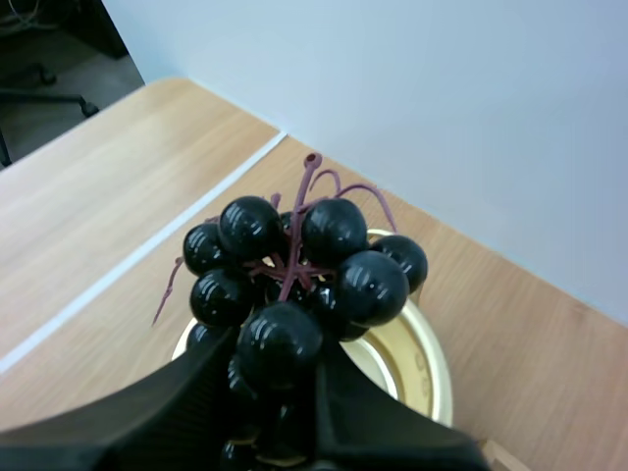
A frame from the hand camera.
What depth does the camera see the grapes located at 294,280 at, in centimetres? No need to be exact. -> Around 12 cm.
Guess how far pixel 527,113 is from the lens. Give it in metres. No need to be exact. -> Depth: 0.24 m.
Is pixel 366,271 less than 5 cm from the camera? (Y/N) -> N.
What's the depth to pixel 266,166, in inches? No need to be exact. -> Around 16 in.
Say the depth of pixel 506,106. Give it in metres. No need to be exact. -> Estimated at 0.24 m.
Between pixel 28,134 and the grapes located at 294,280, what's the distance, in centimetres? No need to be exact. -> The distance is about 186 cm.
